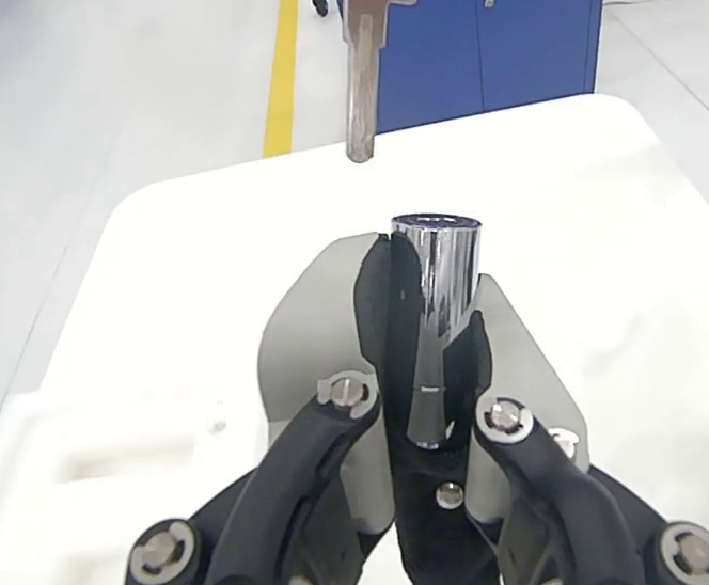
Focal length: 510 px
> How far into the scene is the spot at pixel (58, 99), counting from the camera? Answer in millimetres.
2416 millimetres
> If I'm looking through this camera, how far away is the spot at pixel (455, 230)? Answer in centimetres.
10.0 centimetres
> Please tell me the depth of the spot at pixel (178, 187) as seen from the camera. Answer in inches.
24.5 inches
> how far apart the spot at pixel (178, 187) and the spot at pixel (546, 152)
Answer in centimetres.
41.6 centimetres
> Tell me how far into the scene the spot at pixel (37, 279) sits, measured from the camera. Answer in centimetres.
158.4 centimetres
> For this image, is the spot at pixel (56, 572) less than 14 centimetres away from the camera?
No
